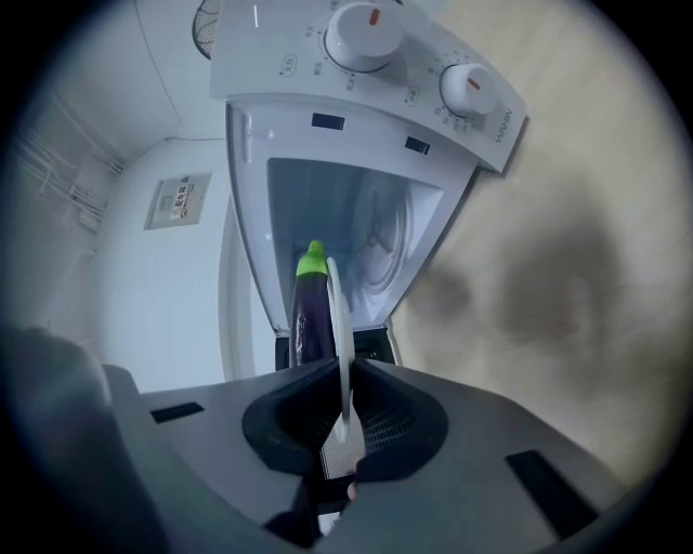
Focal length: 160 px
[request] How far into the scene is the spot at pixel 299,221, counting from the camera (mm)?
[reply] about 418 millimetres
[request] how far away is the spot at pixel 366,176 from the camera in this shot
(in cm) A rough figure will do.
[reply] about 34 centimetres
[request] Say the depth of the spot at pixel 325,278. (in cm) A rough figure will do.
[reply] about 14 centimetres
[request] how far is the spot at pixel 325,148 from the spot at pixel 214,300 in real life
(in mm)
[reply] about 1098 millimetres
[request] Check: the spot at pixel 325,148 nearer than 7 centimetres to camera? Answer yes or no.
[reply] no
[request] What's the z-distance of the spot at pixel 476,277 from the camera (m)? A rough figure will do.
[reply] about 0.16 metres
